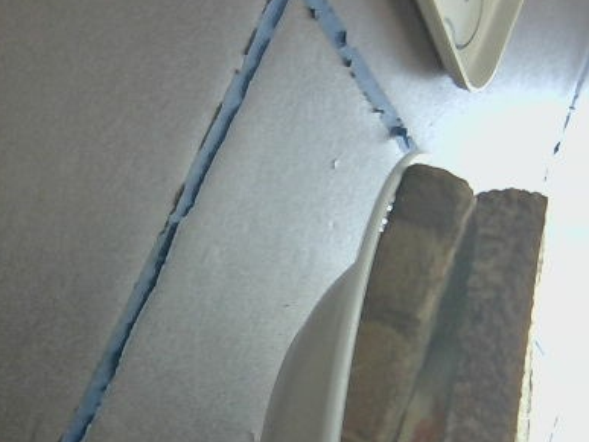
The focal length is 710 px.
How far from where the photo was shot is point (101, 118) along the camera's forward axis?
20.3 cm

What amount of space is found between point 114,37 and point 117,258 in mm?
67

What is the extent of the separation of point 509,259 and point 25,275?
0.126 meters

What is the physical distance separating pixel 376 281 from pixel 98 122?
9.7 cm

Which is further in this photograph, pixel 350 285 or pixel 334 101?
pixel 334 101

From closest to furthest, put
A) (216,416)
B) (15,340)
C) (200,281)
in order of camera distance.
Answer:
(15,340) → (200,281) → (216,416)

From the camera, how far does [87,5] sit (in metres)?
0.192

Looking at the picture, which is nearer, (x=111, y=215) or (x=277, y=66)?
(x=111, y=215)

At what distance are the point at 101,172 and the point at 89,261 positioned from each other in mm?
27

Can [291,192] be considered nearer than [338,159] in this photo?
Yes

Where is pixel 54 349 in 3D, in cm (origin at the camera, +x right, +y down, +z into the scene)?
(-7.1, 3.8, 20.5)

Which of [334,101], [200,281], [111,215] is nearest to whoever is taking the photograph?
[111,215]

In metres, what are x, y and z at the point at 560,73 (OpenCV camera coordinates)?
(0.207, -0.114, 0.570)

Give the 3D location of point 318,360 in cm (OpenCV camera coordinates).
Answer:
(0.5, 3.1, 15.8)

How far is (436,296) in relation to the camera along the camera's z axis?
0.508 ft

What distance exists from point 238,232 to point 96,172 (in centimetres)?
7.5

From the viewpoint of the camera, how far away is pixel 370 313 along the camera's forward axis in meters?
0.155

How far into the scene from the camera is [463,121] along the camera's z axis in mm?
428

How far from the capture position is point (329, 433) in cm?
14.2

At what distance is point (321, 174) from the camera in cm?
31.0

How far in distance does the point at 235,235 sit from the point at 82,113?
0.285ft

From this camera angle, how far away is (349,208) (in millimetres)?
336

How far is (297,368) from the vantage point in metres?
0.170
